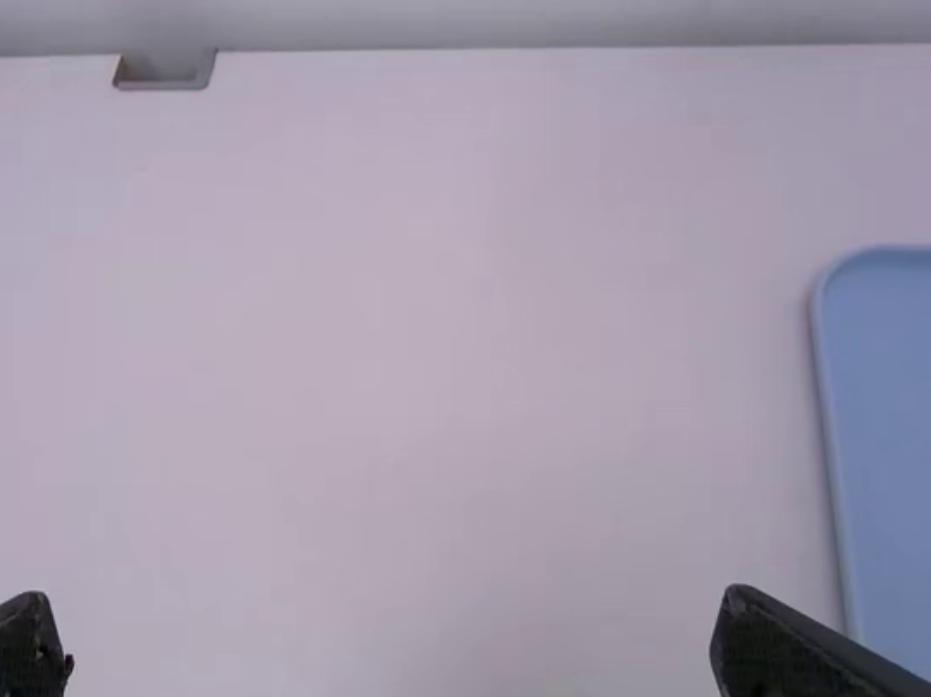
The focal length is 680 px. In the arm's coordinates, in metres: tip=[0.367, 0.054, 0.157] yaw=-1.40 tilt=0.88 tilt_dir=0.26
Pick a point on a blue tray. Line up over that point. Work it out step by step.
Blue tray: at (871, 303)
Spot straight below the gripper: (446, 665)
Offset right in the image ~ 0.200 m
Offset up in the image ~ 0.149 m
Image right, in the arm's axes = (cos(yaw), sin(yaw)) = (cos(-1.40), sin(-1.40)) = (0.170, -0.985)
Image up, in the arm's axes = (-sin(yaw), cos(yaw)) = (0.985, 0.170)
Move = offset right * image right + offset up * image up = 0.200 * (0.170, -0.985) + 0.149 * (0.985, 0.170) = (0.181, -0.172) m
Target = tip + move = (0.367, 0.054) + (0.181, -0.172) = (0.548, -0.118) m
Distance to move = sqrt(0.181**2 + (-0.172)**2) = 0.250 m
Lined up already (within 0.02 m)? 0.250 >= 0.02, so no
